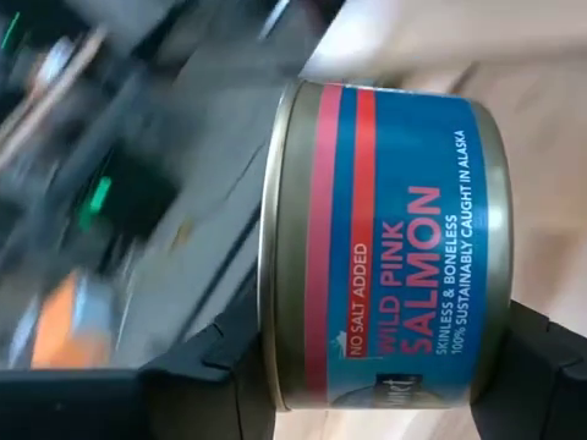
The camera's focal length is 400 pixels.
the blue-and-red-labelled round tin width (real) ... 46 millimetres.
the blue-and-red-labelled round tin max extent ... 68 millimetres.
